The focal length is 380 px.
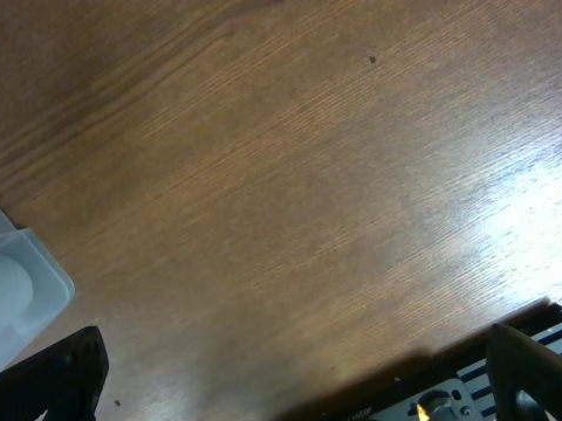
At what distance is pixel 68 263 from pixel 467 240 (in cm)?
33.5

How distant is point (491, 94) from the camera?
276 millimetres

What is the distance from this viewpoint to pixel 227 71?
285 mm

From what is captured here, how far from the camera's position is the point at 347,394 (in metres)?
0.341

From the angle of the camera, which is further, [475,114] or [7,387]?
[475,114]

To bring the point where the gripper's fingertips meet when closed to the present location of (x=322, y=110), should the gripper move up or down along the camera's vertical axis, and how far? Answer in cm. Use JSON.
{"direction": "up", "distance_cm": 11.0}

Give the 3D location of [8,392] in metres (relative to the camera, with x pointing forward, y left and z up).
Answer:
(0.065, 0.046, -0.031)

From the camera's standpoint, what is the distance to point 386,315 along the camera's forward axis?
0.321m

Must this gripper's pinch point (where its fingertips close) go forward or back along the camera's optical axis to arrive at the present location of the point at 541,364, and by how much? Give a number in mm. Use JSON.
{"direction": "back", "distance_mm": 21}

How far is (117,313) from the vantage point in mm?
338

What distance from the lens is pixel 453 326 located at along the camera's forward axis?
31.9 cm

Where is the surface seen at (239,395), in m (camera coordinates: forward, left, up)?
(0.348, 0.038, -0.170)

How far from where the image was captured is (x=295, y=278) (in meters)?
0.319

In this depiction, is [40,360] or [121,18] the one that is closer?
[40,360]

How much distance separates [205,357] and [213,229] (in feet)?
0.393

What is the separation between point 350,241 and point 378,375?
0.420 ft

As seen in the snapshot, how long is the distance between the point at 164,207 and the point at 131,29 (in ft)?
0.448

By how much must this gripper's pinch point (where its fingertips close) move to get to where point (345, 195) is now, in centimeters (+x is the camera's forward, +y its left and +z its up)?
(20.6, -5.0, 4.6)

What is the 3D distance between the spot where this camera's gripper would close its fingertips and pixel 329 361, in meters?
0.262

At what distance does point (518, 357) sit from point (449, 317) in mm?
259

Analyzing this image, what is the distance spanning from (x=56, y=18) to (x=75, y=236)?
0.562 ft

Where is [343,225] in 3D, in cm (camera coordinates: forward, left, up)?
(30.6, -5.1, -1.2)

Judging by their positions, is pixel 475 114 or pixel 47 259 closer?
pixel 475 114

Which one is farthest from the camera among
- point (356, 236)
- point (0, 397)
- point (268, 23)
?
point (356, 236)

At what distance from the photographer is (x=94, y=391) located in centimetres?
9.2

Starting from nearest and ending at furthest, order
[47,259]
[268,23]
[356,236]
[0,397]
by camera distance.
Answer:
[0,397] → [268,23] → [356,236] → [47,259]

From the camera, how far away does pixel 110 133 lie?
30.2 cm
